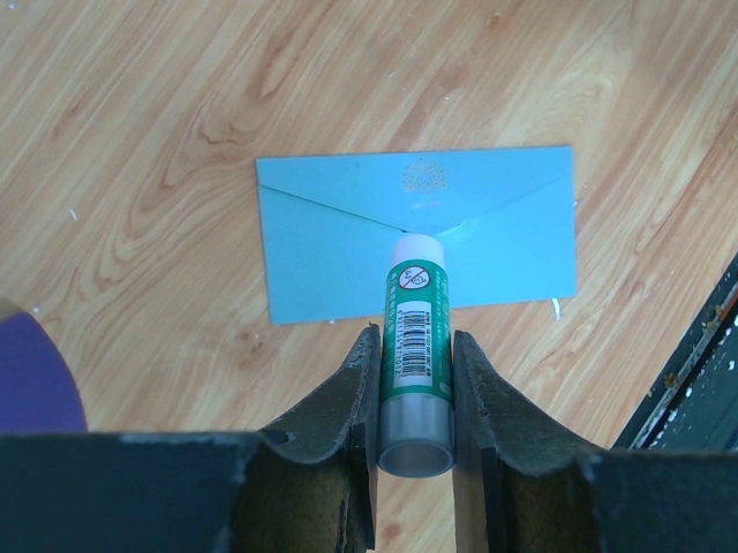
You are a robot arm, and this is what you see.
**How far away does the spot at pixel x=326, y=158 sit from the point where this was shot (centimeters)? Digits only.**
34.0

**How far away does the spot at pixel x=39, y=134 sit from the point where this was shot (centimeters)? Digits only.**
32.8

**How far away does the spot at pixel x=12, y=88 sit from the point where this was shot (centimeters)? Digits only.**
32.5

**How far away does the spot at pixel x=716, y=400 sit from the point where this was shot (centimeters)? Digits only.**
37.2

